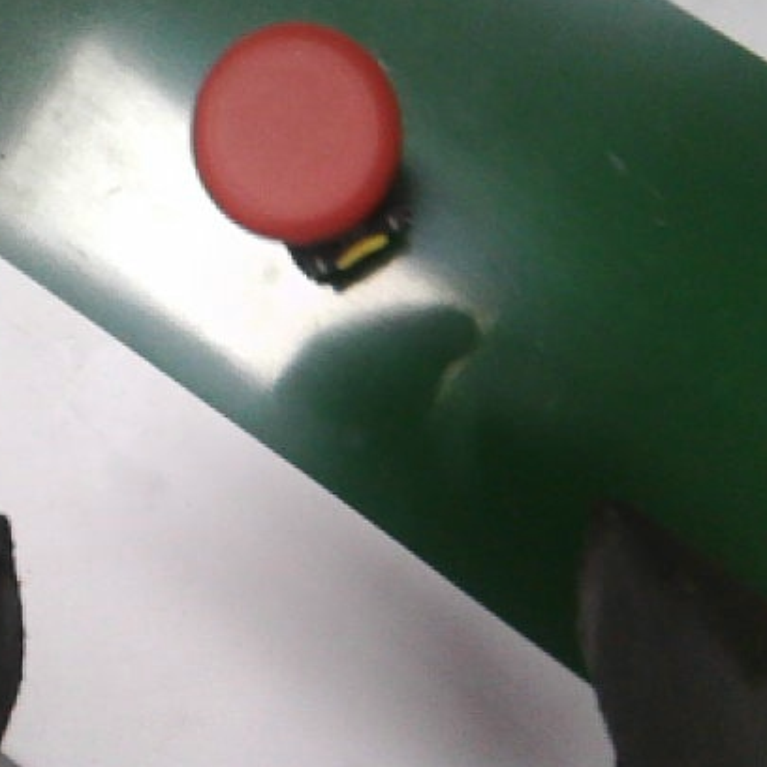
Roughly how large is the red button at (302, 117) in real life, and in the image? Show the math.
Real span ≈ 3.8 cm
Edge pixels: (262, 234), (333, 30)
Span in pixels = √((333 - 262)² + (234 - 30)²) = 216 px
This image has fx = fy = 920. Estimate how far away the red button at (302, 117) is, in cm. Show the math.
Distance = focal length × real span / span in pixels = 920 × 3.8 / 216 = 16.2 cm
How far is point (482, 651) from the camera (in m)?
0.30
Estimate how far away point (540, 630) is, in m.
0.23
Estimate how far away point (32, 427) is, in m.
0.32
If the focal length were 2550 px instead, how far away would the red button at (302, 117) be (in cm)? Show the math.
Distance = focal length × real span / span in pixels = 2550 × 3.8 / 216 = 44.9 cm
